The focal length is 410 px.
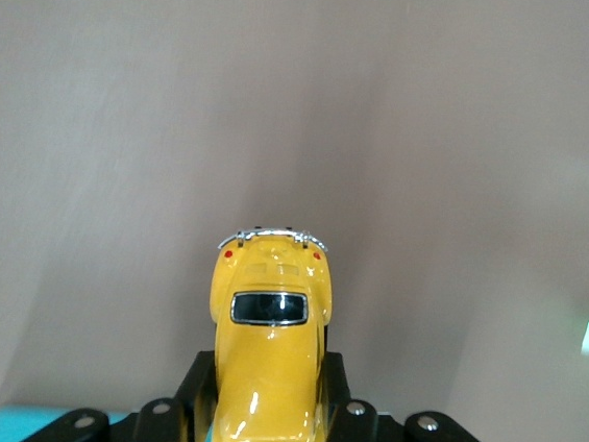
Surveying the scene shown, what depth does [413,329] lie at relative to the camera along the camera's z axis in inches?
13.03

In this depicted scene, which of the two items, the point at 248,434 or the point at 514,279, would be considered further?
the point at 514,279

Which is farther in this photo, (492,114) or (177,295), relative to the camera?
(492,114)

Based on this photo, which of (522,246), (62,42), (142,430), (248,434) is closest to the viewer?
(142,430)

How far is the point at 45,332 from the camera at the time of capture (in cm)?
26.3

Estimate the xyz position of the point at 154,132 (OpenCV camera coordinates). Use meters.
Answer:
(-0.092, -0.058, 0.267)

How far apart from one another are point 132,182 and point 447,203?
23.9cm

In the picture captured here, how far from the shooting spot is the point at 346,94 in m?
0.296

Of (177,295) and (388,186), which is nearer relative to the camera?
(177,295)

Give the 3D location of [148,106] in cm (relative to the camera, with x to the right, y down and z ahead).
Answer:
(-9.6, -7.5, 26.4)

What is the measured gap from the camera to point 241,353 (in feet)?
0.446

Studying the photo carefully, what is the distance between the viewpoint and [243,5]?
0.893 ft

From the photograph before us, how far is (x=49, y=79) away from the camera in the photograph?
0.249m

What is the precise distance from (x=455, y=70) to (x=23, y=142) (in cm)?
31.0

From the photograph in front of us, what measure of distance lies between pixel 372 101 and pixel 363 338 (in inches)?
7.22

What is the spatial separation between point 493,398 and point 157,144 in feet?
1.161

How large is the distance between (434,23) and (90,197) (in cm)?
27.9

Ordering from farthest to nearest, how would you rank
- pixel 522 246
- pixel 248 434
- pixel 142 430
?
pixel 522 246, pixel 248 434, pixel 142 430

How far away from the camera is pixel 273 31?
0.279 metres

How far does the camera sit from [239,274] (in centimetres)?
14.5

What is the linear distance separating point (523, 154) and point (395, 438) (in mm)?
306

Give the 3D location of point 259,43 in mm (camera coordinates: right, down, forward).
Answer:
(-24, -122, 277)

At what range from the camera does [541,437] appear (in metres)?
0.378
